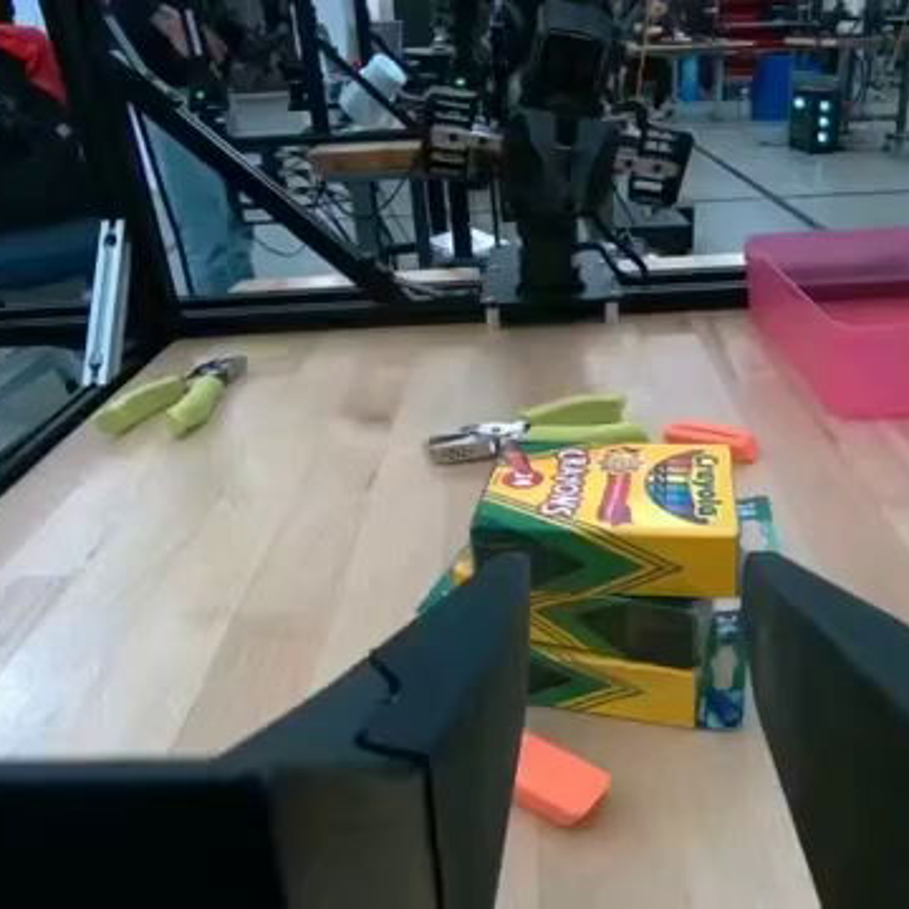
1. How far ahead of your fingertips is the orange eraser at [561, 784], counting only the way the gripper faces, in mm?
126
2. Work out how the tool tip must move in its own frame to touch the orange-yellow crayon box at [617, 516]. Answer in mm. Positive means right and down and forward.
7, 67, 164
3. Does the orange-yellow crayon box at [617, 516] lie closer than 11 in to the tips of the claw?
yep
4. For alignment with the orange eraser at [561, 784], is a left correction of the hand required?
yep
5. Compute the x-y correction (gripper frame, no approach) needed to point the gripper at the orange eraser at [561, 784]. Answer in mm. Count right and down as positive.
-12, 150
